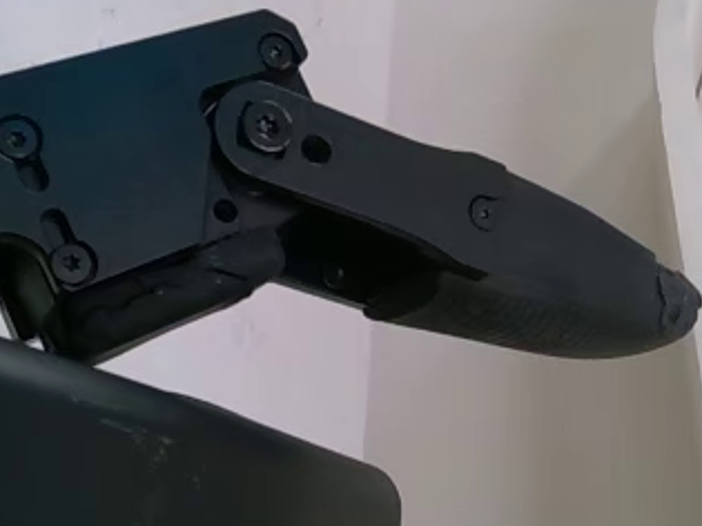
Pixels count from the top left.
In this image, the depth of the point at x=90, y=150 is roughly 8.0 cm.
In this image, the depth of the point at x=440, y=117 is roughly 81.4 cm.
The scene depth at the point at x=582, y=32 is 81.3 cm.
Looking at the point at x=335, y=388 and the point at x=544, y=21, what sits nearer the lens is the point at x=335, y=388.
The point at x=627, y=52 appears at a camera distance of 79.3 cm.
The actual distance between the point at x=90, y=150 and the point at x=544, y=21 is close to 80.7 cm.
The point at x=553, y=420 is at a depth of 64.2 cm.
The segment joining the point at x=553, y=420 and the point at x=440, y=117 has a length of 31.0 cm.
